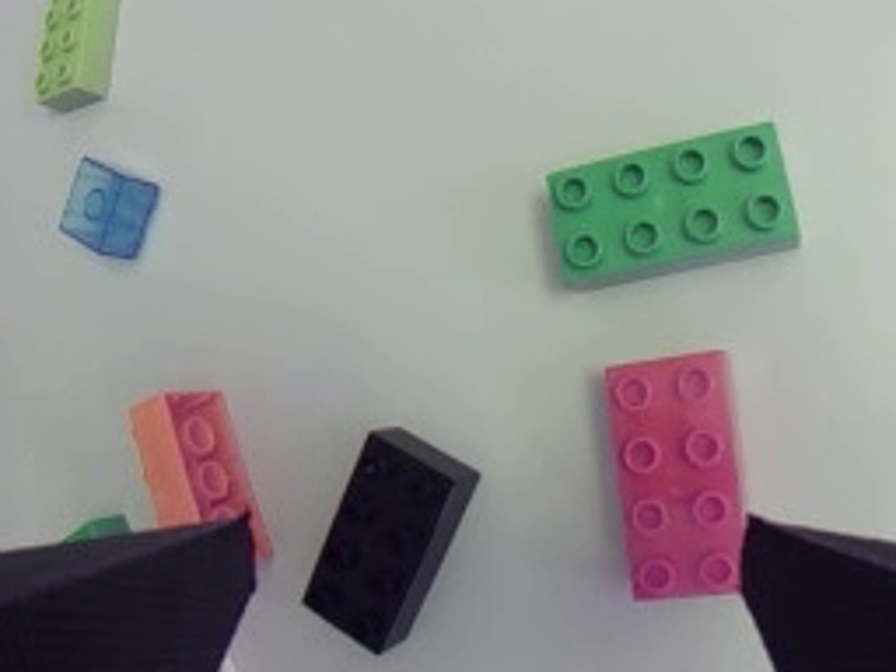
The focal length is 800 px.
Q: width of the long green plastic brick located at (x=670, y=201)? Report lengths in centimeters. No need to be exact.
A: Around 3 centimeters, I'd say.
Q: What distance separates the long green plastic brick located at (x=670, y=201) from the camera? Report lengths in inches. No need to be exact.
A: I'd say 8 inches.
